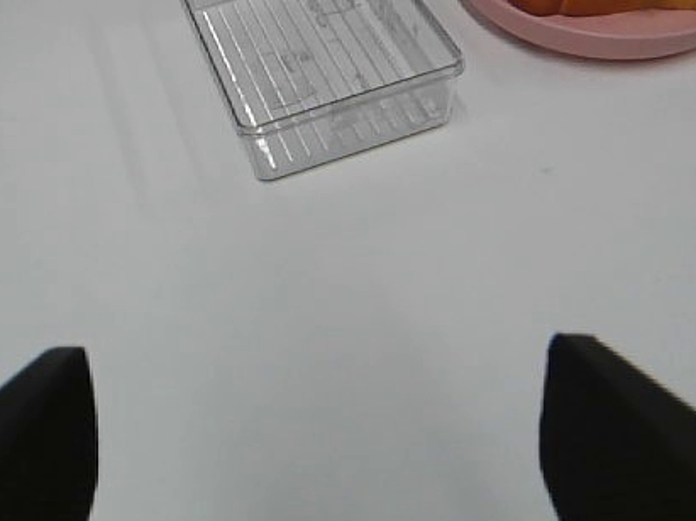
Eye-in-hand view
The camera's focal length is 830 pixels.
Can you tell how far pixel x=449, y=112 is from the camera? Tell me briefly. 49.2 cm from the camera.
Can you tell how far pixel x=136, y=460 is from the camera? Tell me briefly. 38.2 cm from the camera.
Can you tell how far pixel x=268, y=513 is from the camera? Tell me briefly. 36.7 cm from the camera.
